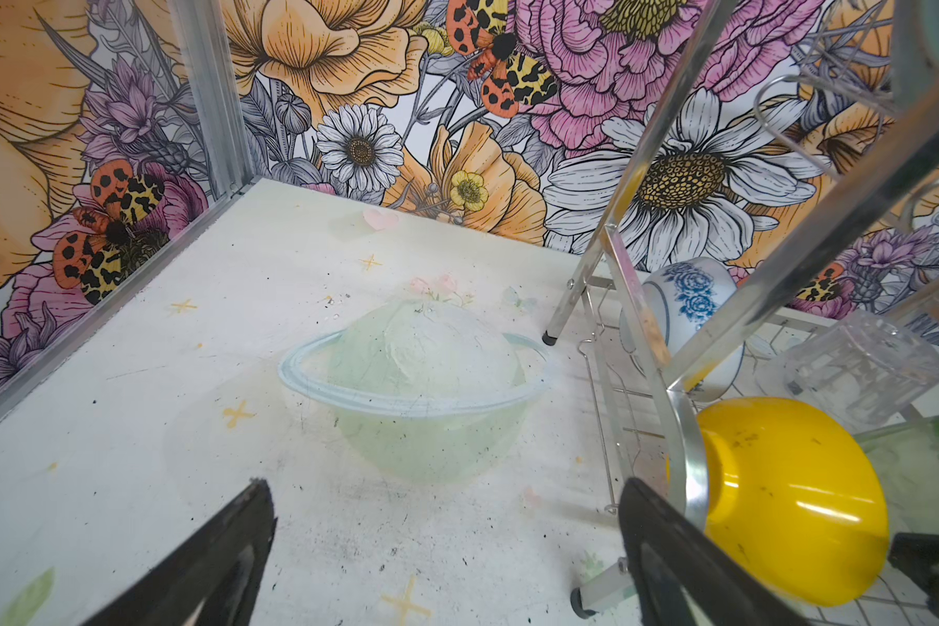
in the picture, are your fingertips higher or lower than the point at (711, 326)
Lower
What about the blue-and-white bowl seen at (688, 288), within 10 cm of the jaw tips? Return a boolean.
False
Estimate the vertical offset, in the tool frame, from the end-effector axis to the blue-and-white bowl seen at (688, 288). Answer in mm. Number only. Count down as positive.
28
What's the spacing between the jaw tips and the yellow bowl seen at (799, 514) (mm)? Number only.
208
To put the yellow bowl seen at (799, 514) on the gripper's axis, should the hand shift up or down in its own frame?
down
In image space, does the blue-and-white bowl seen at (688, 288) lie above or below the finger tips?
Above
